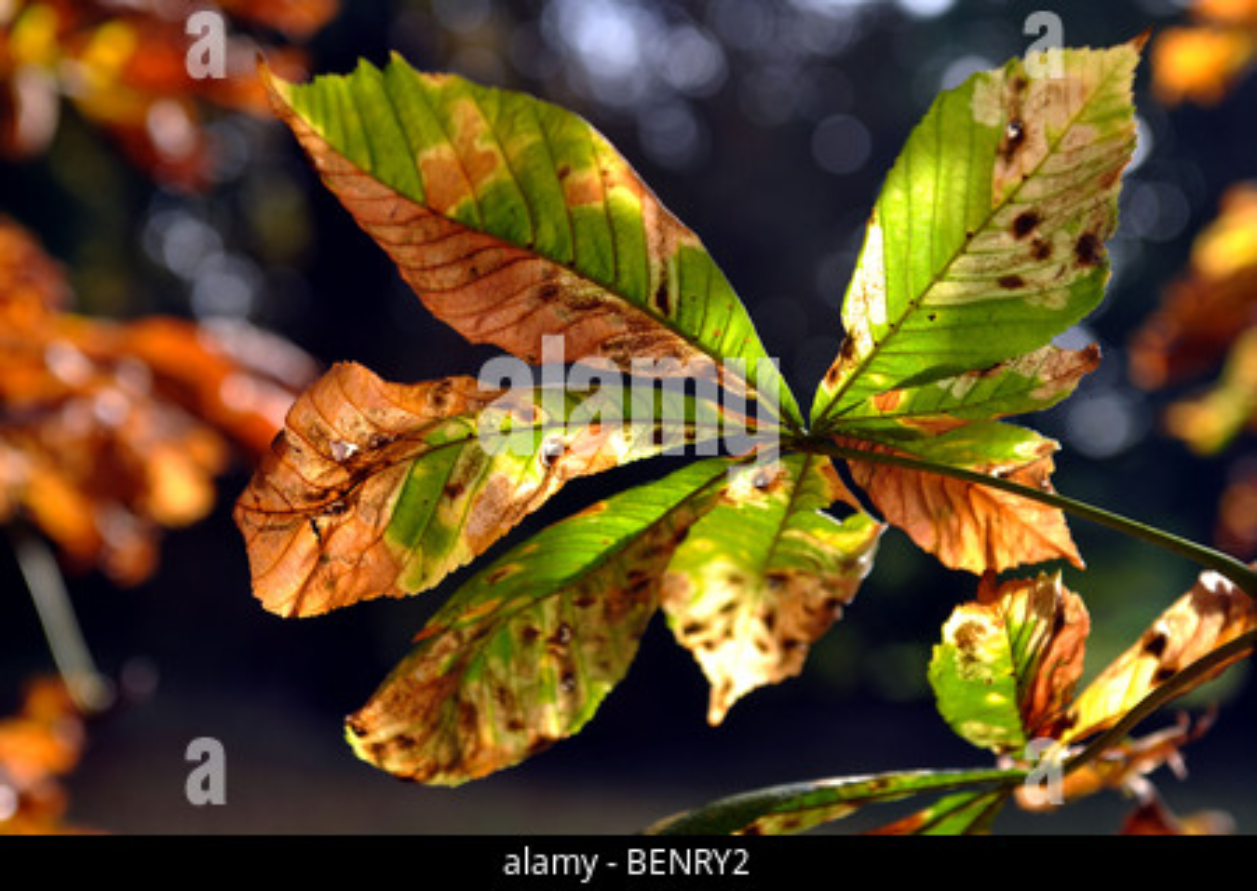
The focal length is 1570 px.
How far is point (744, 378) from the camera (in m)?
0.354
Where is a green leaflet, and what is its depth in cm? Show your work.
Location: (520, 224)
Edges: (269, 79), (794, 403)
Size in pixels = sqrt((794 - 269)^2 + (403 - 79)^2) = 617 px
Physical size ≈ 13.0 cm
Depth = focal length * physical size / size in pixels = 1570 * 13.0 / 617 = 33.1 cm
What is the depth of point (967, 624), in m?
0.392
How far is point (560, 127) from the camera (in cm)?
32.6
